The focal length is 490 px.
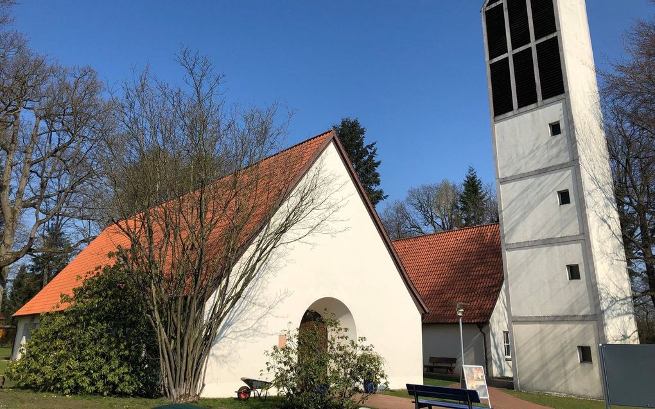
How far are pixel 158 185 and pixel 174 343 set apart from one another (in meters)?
4.05

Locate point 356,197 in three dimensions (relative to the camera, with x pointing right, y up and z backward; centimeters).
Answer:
(109, 26, -1822)

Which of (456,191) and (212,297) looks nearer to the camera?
(212,297)

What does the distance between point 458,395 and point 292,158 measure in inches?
362

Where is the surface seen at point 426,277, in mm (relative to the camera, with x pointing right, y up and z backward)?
(5773, -4287, -28484)

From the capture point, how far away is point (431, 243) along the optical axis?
30766 millimetres

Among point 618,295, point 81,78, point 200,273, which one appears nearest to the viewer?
point 200,273

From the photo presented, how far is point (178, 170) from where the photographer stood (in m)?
12.8

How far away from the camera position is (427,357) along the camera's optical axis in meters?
26.0

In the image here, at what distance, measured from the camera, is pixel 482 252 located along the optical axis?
27.4 meters

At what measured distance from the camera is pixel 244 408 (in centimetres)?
1138

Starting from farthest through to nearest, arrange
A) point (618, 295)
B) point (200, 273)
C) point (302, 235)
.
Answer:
point (618, 295)
point (302, 235)
point (200, 273)

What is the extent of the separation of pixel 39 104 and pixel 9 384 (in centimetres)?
1324

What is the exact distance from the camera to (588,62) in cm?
2225

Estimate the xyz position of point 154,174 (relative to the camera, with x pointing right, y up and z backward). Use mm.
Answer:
(-4465, 779, -12547)

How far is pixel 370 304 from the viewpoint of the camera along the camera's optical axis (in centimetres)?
1753

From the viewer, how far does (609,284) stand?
18.9 meters

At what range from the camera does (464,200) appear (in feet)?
156

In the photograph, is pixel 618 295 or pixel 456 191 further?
pixel 456 191

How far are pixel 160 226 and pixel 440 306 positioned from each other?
17543 millimetres

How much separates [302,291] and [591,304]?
36.6 ft

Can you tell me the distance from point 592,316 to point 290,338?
1219 cm
